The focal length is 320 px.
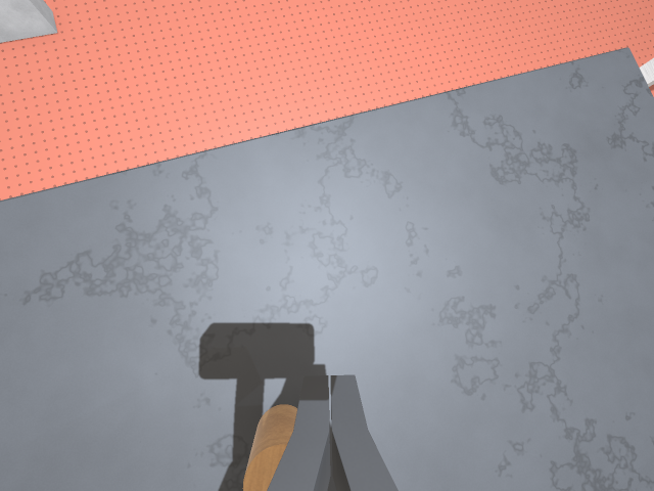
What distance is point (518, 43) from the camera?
1.212 m

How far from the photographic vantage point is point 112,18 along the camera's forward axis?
104.1 centimetres

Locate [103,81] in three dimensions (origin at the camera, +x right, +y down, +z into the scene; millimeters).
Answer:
(-704, -517, 1003)

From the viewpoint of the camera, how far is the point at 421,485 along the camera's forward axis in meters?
0.182

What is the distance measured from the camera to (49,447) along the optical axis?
0.541 feet

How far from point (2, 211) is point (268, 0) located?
1.260m

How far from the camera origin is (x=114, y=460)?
0.167 meters

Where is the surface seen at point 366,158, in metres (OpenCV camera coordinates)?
(0.026, -0.058, 0.212)

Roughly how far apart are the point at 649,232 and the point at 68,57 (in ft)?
4.675

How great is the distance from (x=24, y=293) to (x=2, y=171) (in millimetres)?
1104

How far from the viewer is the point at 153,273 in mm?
185

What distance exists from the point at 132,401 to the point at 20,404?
0.055 meters

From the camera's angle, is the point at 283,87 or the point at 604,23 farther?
the point at 604,23

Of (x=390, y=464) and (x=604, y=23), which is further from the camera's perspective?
(x=604, y=23)

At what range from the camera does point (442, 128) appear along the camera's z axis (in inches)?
8.77

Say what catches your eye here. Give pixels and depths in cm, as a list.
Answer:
- cylinder (269, 446): 13.1 cm

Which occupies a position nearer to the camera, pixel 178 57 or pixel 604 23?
pixel 178 57

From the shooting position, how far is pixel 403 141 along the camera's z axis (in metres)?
0.218
